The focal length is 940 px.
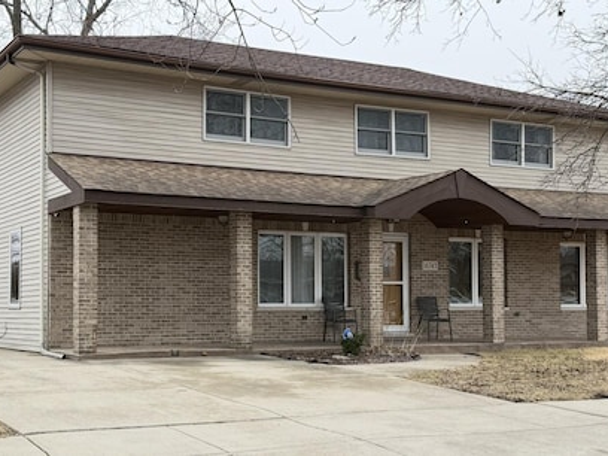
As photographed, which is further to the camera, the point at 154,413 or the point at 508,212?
the point at 508,212

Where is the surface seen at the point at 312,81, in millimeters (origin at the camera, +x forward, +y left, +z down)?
(18332, -157, -2850)

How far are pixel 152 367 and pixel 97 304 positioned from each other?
295 cm

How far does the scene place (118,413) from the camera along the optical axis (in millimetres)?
9707

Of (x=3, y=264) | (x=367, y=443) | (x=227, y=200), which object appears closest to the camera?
(x=367, y=443)

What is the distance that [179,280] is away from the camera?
1781 centimetres

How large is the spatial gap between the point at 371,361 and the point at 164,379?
169 inches

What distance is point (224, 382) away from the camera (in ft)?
41.0

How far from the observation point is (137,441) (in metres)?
8.30

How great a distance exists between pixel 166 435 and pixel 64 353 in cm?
719

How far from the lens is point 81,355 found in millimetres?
14868

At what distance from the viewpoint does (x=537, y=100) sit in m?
15.2

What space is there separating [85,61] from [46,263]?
3.59m

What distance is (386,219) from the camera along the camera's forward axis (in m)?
18.3

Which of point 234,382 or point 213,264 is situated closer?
point 234,382

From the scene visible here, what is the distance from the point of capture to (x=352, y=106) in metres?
19.7

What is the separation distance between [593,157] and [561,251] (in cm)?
1202

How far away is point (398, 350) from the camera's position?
17.1 meters

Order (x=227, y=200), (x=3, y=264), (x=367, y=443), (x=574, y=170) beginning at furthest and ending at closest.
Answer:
(x=3, y=264)
(x=227, y=200)
(x=574, y=170)
(x=367, y=443)

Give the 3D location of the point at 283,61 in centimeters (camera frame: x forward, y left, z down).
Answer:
(2072, 44, -365)

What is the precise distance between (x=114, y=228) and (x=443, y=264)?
7.46 metres

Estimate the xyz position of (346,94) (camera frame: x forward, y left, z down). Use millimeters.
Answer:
(19171, -859, -2704)

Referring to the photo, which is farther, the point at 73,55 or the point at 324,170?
the point at 324,170
